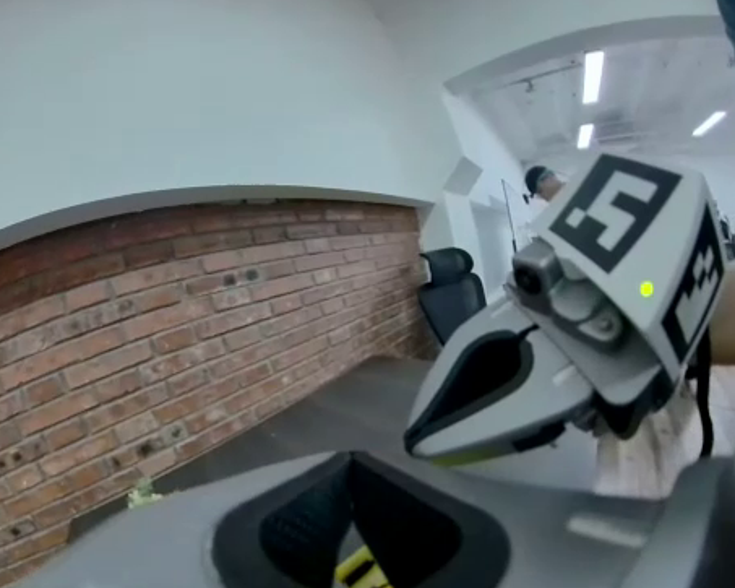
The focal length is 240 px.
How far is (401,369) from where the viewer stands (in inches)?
33.49

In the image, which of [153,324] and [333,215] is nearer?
[153,324]

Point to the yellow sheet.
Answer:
[361, 577]

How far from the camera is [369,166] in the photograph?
94.7 centimetres

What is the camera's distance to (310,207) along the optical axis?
34.94 inches

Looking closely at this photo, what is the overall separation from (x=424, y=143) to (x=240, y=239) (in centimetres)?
115.0

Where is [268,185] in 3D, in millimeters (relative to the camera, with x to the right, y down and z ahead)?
(-265, -306, 629)

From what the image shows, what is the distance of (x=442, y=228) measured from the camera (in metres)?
1.386

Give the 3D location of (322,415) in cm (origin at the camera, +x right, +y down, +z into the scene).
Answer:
(-12.7, 34.8, 63.9)

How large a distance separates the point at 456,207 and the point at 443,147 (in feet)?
1.162

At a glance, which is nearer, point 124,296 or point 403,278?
point 124,296

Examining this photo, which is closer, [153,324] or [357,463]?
[357,463]

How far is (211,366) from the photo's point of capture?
1.870 feet

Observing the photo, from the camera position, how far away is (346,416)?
613 mm

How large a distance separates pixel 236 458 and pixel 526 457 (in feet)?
2.153

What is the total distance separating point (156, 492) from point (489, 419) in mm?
732

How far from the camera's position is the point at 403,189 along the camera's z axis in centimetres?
111.5

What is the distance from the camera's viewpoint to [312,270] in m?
0.866
